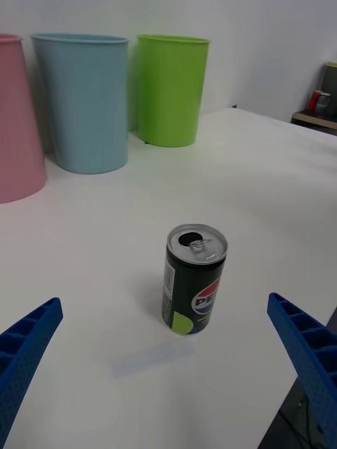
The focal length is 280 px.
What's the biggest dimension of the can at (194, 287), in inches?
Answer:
4.3 inches
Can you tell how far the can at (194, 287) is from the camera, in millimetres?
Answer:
234 millimetres
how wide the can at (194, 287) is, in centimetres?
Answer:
5.0 centimetres
